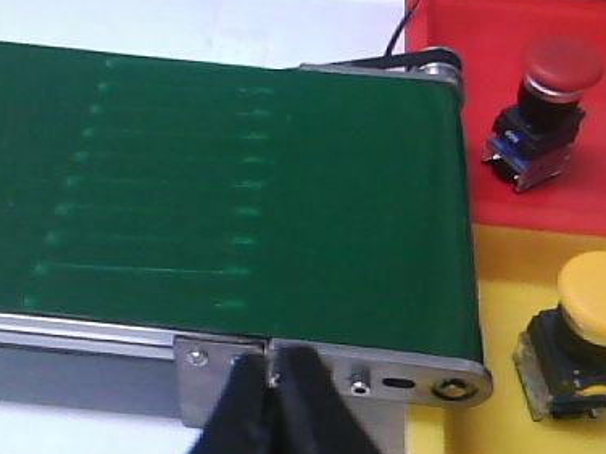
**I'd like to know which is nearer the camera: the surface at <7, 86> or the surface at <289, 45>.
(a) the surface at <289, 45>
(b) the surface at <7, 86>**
b

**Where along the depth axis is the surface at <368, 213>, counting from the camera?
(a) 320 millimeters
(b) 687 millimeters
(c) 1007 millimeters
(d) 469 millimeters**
a

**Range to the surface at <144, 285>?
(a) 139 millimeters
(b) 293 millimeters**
b

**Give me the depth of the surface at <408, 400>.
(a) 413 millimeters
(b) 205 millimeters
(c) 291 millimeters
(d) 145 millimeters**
c

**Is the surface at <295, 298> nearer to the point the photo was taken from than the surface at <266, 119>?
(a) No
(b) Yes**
b

